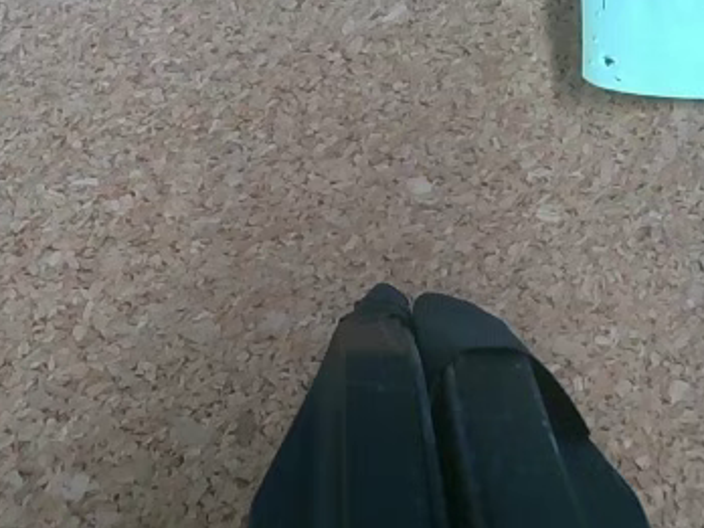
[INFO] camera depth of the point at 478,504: 0.061 meters
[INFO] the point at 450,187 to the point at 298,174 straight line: 0.023 meters
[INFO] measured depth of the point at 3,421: 0.100 meters
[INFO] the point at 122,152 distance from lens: 0.121 meters
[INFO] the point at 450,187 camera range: 0.119 meters
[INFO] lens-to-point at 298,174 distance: 0.120 meters
